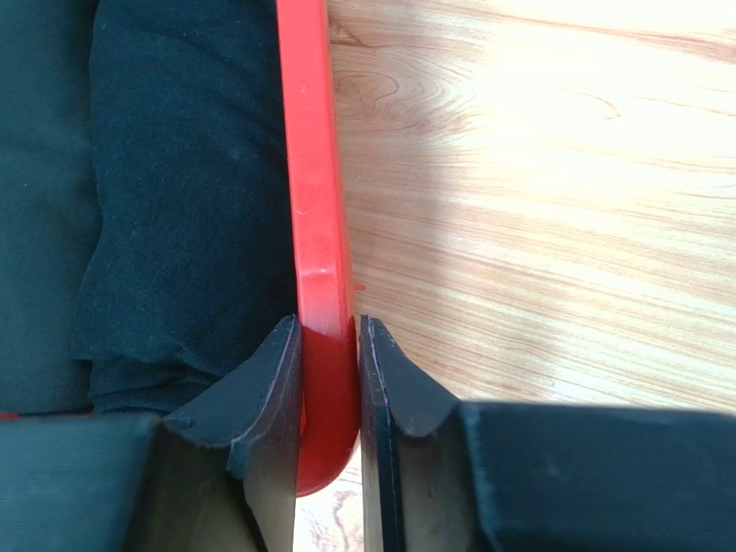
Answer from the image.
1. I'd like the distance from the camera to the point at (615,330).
Looks like 193 mm.
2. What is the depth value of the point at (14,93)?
Looks like 218 mm.
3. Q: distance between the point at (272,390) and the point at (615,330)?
Straight line: 150 mm.
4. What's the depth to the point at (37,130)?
About 217 mm from the camera.
